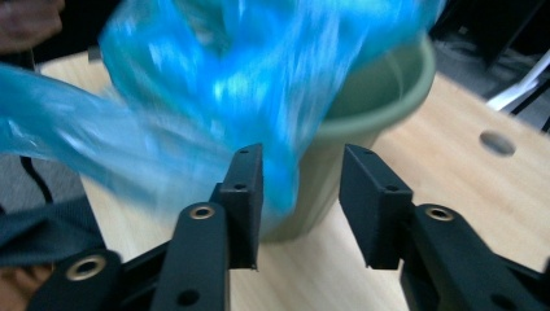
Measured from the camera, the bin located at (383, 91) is 0.245 m away.
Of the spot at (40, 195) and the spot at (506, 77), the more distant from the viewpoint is the spot at (506, 77).
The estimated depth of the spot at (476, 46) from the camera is 1.571 m.
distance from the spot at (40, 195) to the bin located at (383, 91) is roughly 1.222 m
